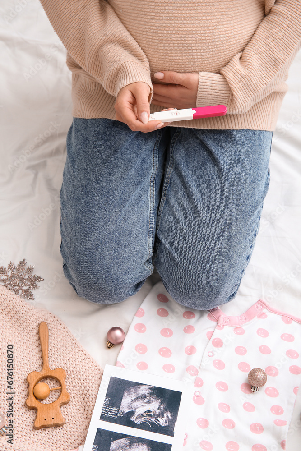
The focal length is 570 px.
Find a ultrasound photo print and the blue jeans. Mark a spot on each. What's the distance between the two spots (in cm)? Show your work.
Ultrasound photo print: pixel (141, 406), depth ~ 84.6 cm
Blue jeans: pixel (161, 209), depth ~ 91.7 cm
Gap across the image ~ 29.8 cm
Depth gap = 91.7 - 84.6 = 7.1 cm
Total distance = sqrt(gap across the image**2 + depth gap**2) = sqrt(29.8**2 + 7.1**2) = 30.6 cm
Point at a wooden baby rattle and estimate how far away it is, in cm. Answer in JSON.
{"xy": [44, 390], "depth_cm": 84.0}
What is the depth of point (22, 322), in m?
0.91
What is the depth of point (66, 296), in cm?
95.7
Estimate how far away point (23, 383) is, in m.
0.86
